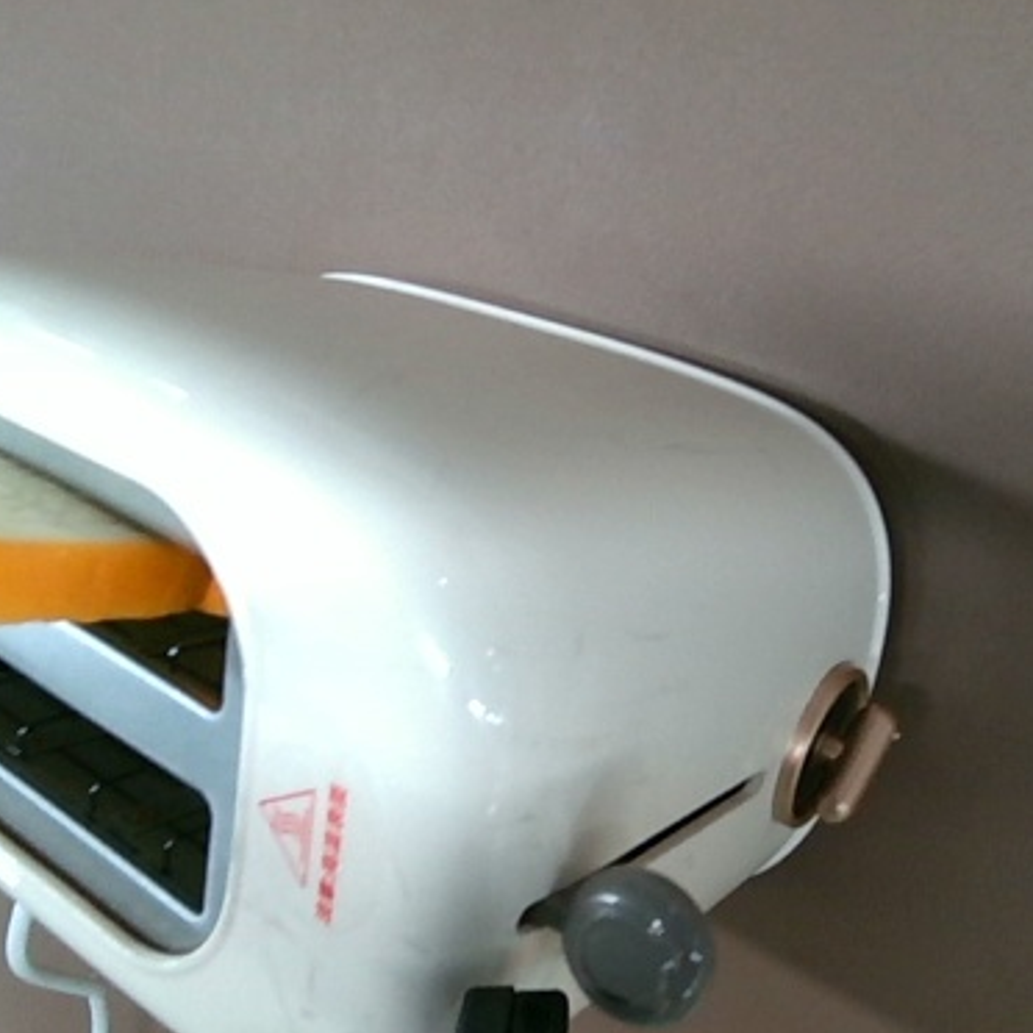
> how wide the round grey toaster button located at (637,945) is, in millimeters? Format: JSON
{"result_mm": 23}
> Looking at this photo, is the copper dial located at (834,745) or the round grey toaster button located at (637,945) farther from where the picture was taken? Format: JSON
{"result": "copper dial"}
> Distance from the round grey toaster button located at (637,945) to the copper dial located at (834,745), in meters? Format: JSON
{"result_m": 0.103}
